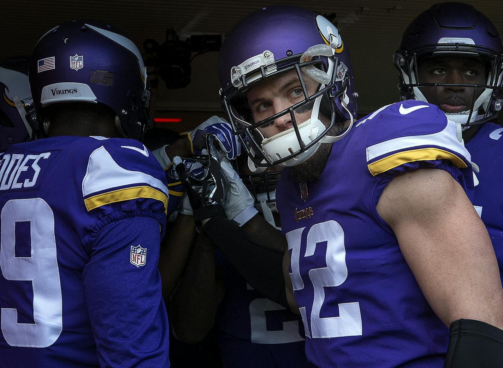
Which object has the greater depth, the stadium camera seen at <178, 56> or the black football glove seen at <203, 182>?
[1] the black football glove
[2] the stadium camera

2

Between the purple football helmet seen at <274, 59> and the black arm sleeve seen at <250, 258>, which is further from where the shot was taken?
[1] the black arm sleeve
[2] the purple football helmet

1

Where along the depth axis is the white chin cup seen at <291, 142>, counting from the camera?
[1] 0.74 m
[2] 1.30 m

2

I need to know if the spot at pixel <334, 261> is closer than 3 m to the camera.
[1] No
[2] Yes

2

